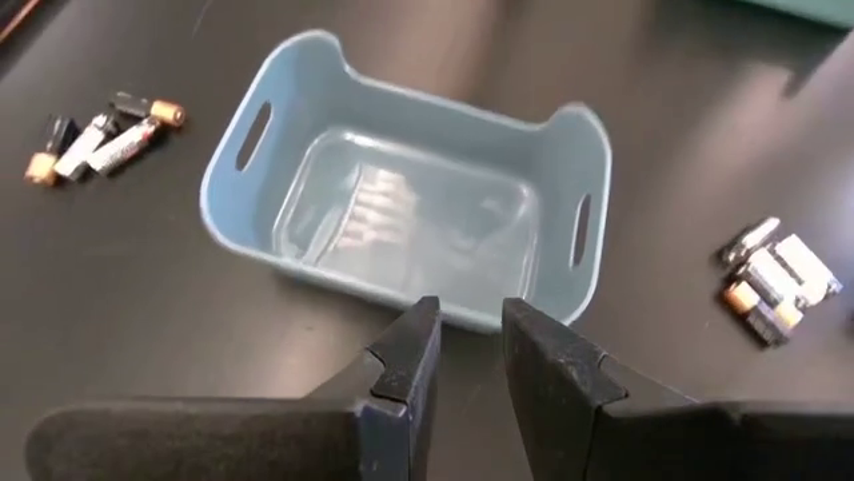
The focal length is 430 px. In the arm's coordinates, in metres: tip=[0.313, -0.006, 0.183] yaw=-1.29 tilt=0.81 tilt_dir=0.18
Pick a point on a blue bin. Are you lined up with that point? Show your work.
Blue bin: pixel (404, 195)
Spot straight below the gripper: (420, 401)
Gap right in the picture ≈ -0.013 m
Gap up in the picture ≈ 0.137 m
Picture right, in the arm's axes = (cos(yaw), sin(yaw)) = (cos(-1.29), sin(-1.29)) = (0.277, -0.961)
Picture up, in the arm's axes = (-sin(yaw), cos(yaw)) = (0.961, 0.277)
Move = gap right × picture right + gap up × picture up = -0.013 × (0.277, -0.961) + 0.137 × (0.961, 0.277) = (0.128, 0.050) m
Target = tip + move = (0.313, -0.006) + (0.128, 0.050) = (0.441, 0.044) m
Distance to move = √(0.128² + 0.050²) = 0.137 m
Lined up (within 0.02 m)? 0.137 ≥ 0.02, so no
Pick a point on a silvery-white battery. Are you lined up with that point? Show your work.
Silvery-white battery: pixel (70, 167)
Spot straight below the gripper: (420, 401)
Gap right in the picture ≈ -0.234 m
Gap up in the picture ≈ 0.139 m
Picture right, in the arm's axes = (cos(yaw), sin(yaw)) = (cos(-1.29), sin(-1.29)) = (0.277, -0.961)
Picture up, in the arm's axes = (-sin(yaw), cos(yaw)) = (0.961, 0.277)
Move = gap right × picture right + gap up × picture up = -0.234 × (0.277, -0.961) + 0.139 × (0.961, 0.277) = (0.069, 0.263) m
Target = tip + move = (0.313, -0.006) + (0.069, 0.263) = (0.382, 0.257) m
Distance to move = √(0.069² + 0.263²) = 0.272 m
Lined up (within 0.02 m)? 0.272 ≥ 0.02, so no
